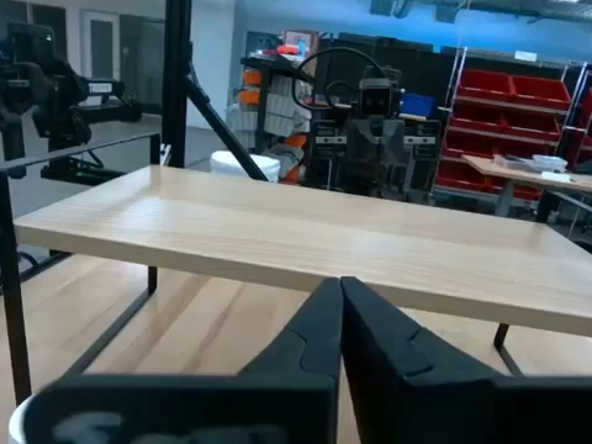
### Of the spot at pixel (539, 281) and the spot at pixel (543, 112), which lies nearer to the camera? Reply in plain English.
Should be the spot at pixel (539, 281).

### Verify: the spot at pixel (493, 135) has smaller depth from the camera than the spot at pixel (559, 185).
no

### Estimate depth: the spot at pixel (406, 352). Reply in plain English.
Looks like 0.2 ft.

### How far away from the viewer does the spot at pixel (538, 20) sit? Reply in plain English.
Approximately 12.3 ft.

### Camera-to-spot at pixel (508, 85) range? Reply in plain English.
It's 12.6 ft away.

